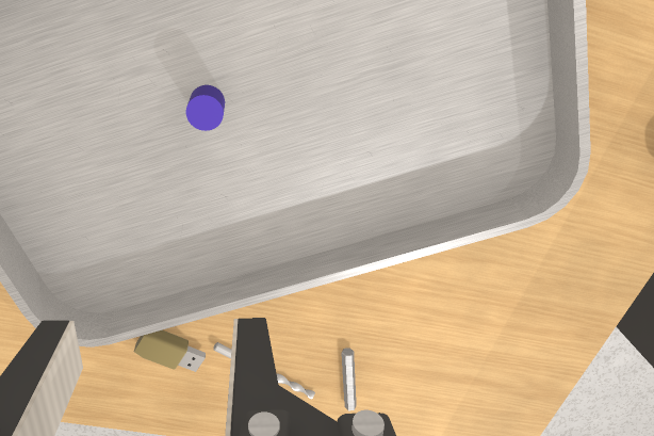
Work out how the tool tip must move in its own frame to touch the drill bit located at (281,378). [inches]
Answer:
right: 1.1 inches / down: 6.5 inches / forward: 6.0 inches
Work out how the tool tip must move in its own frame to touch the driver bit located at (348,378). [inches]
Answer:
right: 2.7 inches / down: 6.5 inches / forward: 5.9 inches
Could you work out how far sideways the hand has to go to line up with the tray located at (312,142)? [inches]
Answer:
right: 1.7 inches
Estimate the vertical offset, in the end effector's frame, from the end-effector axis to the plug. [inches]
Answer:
down: 5.3 inches
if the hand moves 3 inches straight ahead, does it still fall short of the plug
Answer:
yes
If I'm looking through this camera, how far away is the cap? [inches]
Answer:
8.6 inches
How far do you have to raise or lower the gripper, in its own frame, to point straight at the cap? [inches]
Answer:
up: 0.3 inches
